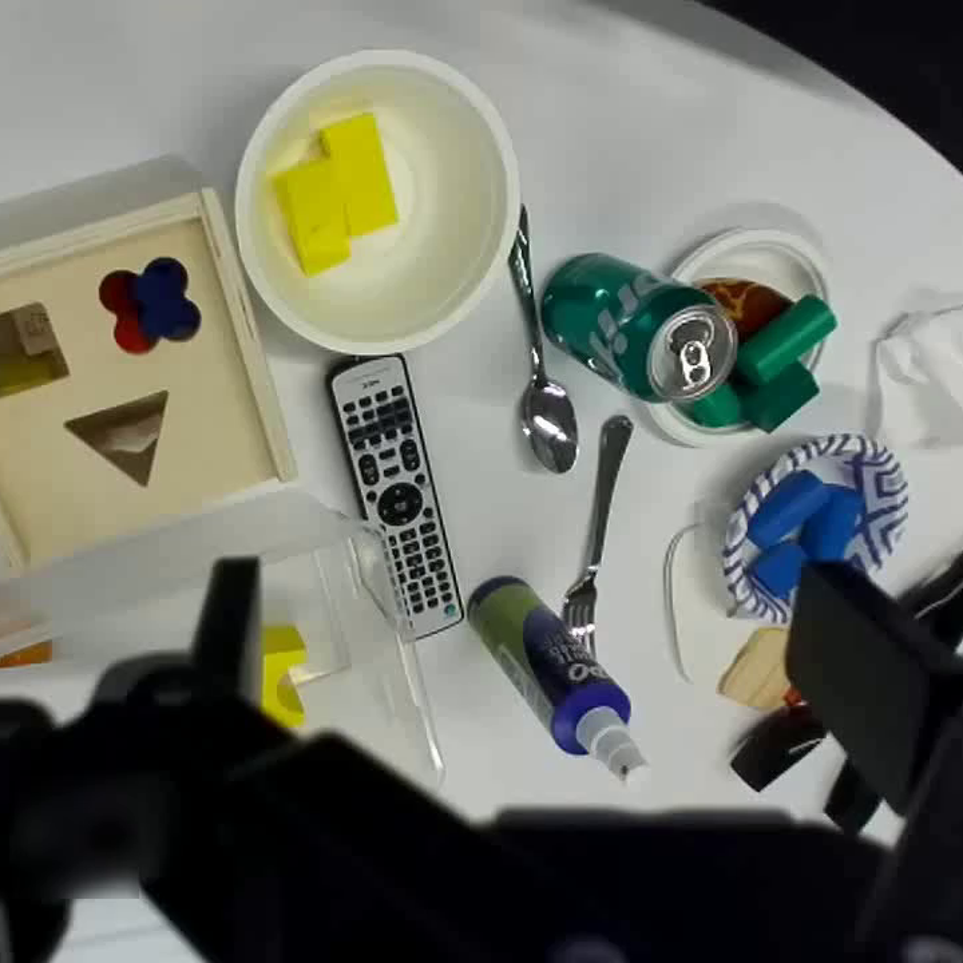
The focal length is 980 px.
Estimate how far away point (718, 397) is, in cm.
63.4
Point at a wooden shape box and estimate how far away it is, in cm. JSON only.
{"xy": [100, 436], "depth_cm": 44.3}
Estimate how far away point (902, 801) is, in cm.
13.0
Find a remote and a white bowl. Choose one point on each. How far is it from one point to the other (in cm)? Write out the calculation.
Remote: at (368, 379), depth ≈ 58.2 cm
White bowl: at (375, 305), depth ≈ 56.4 cm
Offset in the image plane ≈ 4.1 cm
Depth offset = 58.2 − 56.4 = 1.8 cm
Straight-line distance = √(offset in the image plane² + depth offset²) = √(4.1² + 1.8²) = 4.5 cm
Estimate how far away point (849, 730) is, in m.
0.14
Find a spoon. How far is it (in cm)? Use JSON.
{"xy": [547, 409], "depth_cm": 63.2}
